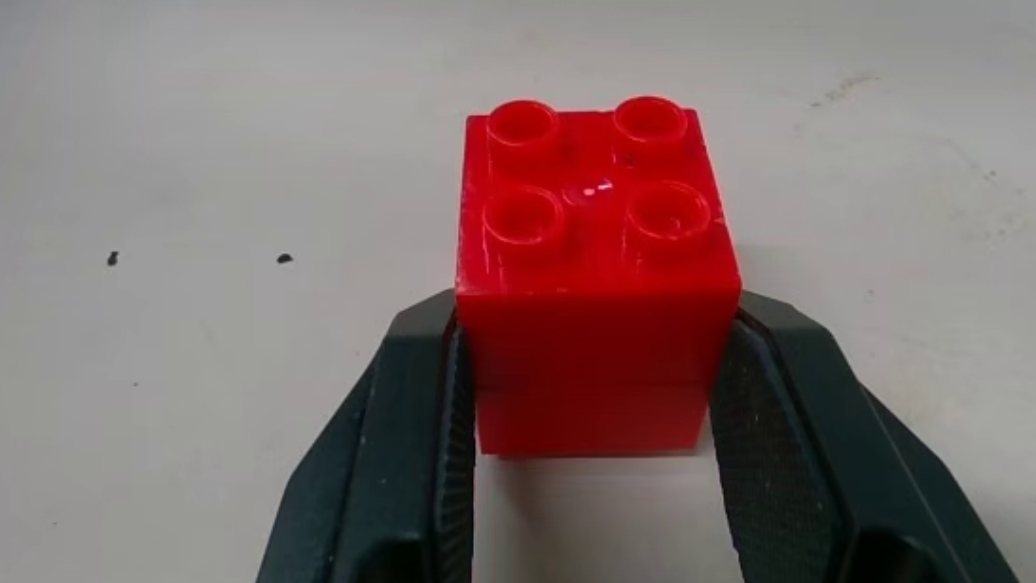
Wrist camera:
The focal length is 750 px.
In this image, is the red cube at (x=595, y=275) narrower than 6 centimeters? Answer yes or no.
Yes.
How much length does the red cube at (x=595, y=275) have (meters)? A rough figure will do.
It measures roughly 0.04 meters.
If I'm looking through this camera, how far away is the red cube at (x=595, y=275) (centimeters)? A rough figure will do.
Maybe 8 centimeters.
